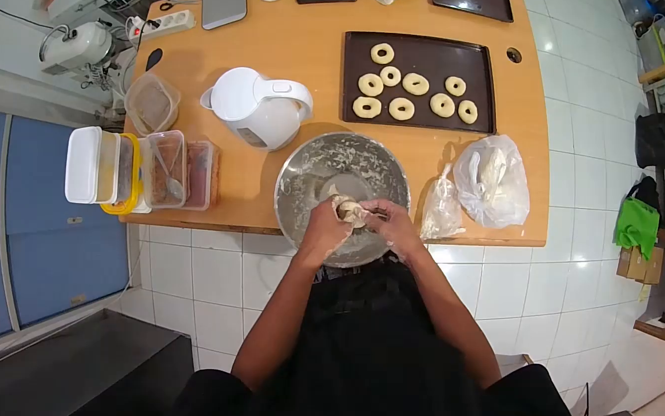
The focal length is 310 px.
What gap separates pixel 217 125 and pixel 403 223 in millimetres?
524

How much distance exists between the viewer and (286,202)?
646 mm

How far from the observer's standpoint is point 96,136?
44.5 cm

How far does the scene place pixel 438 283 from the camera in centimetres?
44.1

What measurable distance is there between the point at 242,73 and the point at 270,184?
296 millimetres

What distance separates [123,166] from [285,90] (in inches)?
15.24

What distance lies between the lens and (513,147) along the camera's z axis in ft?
2.044

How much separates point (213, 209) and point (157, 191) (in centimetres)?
14.9

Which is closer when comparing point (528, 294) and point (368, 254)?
point (368, 254)

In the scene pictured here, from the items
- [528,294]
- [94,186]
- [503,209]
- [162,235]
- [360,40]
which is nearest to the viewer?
[94,186]

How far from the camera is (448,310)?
0.416 meters

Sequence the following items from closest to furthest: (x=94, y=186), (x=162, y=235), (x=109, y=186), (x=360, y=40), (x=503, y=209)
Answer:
(x=94, y=186) → (x=109, y=186) → (x=503, y=209) → (x=360, y=40) → (x=162, y=235)

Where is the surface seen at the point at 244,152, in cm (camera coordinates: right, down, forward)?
(-21.5, -13.8, 72.5)

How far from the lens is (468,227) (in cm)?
66.8

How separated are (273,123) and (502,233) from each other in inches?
22.75

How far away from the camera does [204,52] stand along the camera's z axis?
2.309 ft

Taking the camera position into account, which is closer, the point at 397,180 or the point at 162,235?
the point at 397,180

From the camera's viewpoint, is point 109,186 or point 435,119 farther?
point 435,119

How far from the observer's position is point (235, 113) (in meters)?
0.500

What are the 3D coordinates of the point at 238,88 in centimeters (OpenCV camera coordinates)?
(-16.3, -21.0, 49.2)

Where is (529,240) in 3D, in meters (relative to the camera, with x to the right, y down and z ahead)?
(0.495, 0.079, 0.647)

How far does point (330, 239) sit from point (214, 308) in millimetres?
1259

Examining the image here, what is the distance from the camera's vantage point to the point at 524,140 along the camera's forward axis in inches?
25.19
